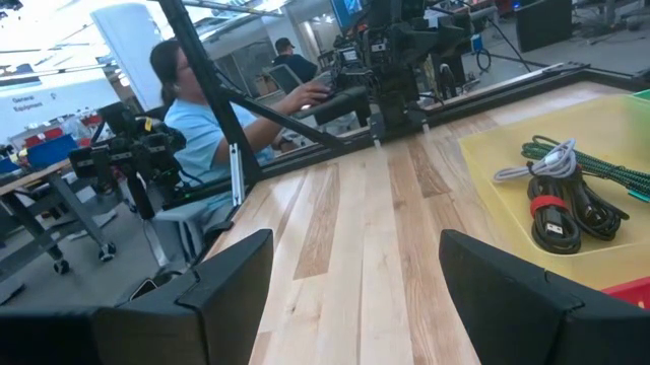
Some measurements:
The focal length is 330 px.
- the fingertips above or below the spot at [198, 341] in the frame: above
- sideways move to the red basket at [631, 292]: right: 16.4 cm
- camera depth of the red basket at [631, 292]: 18.7 cm
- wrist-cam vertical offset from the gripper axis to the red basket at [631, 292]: down: 6.8 cm
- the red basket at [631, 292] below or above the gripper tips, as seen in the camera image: below
